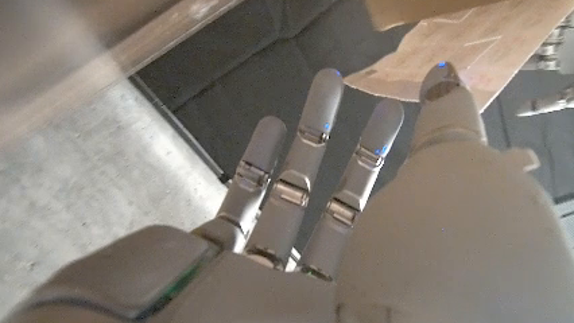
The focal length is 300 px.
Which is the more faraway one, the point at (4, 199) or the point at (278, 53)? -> the point at (278, 53)
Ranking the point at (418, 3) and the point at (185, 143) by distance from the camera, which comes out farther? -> the point at (185, 143)
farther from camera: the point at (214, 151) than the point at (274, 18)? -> yes
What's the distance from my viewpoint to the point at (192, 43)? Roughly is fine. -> approximately 29 inches
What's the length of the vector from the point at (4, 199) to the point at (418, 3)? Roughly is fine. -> approximately 25 inches
